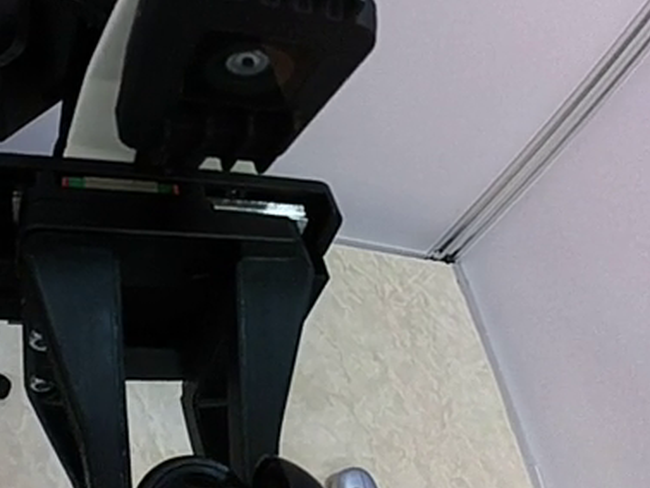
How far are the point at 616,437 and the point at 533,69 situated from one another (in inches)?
18.15

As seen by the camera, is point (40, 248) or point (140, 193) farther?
point (140, 193)

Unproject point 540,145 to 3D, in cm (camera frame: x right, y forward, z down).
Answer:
(30.7, 78.7, -13.6)

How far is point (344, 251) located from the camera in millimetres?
779

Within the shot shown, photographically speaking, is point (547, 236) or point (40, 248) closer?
point (40, 248)

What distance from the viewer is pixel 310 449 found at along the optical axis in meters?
0.56

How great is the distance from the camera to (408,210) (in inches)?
33.50

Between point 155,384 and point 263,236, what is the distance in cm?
42.1

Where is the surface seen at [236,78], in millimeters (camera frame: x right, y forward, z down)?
(-14, 94, -28)

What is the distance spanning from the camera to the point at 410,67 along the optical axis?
650 mm

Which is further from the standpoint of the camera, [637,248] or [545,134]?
[545,134]

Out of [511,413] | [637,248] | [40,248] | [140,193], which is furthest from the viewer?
[511,413]

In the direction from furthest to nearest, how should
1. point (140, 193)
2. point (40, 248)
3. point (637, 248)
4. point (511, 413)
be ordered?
point (511, 413)
point (637, 248)
point (140, 193)
point (40, 248)

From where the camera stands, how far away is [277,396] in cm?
12.5

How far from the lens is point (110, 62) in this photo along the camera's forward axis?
11.8 cm

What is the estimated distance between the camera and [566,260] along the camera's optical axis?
2.451ft

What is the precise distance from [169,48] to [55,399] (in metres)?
0.10

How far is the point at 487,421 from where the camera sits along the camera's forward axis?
714mm

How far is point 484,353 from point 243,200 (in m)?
0.70

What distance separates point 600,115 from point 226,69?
0.76 m

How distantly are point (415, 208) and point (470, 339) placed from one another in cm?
20.5

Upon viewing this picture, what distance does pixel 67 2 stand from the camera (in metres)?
0.18

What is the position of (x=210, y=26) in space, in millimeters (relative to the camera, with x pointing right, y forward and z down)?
(-16, 81, -32)
